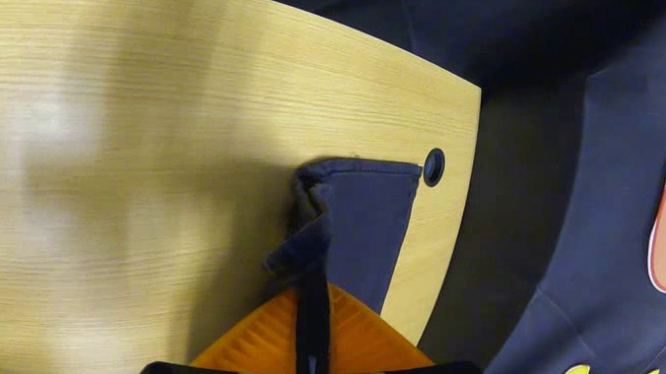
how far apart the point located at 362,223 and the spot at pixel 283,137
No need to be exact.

14 cm

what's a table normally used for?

putting things on

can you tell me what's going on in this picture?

a gripper with orange fingers is reaching over a light wood surface toward a piece of dark blue fabric, with a dark backdrop behind it.

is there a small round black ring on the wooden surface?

yes, there's one near the edge of the wood.

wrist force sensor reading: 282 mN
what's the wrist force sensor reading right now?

282 mN

